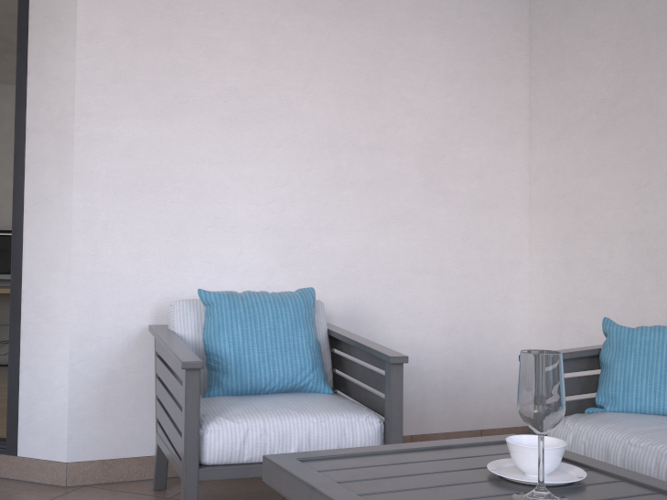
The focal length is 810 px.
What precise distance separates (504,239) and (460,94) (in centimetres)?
77

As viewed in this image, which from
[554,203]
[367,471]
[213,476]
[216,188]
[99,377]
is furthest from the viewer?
[554,203]

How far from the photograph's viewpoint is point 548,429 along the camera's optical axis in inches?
61.6

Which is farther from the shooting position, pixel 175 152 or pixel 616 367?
pixel 175 152

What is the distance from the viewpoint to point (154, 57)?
3.40 metres

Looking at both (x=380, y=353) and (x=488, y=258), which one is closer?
(x=380, y=353)

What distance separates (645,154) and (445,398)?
1456 millimetres

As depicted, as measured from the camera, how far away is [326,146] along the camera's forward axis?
374cm

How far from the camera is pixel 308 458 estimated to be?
186 cm

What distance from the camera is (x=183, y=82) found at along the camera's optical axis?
136 inches

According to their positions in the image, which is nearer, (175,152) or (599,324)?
(175,152)

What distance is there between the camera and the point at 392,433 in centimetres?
287

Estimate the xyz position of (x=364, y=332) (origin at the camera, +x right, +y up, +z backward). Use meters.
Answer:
(0.14, -0.38, -3.82)

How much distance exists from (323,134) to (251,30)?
572 mm

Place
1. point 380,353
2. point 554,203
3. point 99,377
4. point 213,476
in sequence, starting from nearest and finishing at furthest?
point 213,476 < point 380,353 < point 99,377 < point 554,203

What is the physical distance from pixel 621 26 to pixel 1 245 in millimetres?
5881

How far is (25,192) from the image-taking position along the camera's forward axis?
3330mm

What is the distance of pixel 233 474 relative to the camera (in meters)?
2.67

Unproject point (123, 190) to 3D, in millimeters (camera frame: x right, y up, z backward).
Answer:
(-878, 248, -3339)

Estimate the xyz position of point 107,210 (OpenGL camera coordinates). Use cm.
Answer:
(-94, 16, -331)

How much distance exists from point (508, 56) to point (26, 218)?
2499 millimetres

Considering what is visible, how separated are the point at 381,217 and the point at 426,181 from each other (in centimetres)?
31

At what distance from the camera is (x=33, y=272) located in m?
3.31
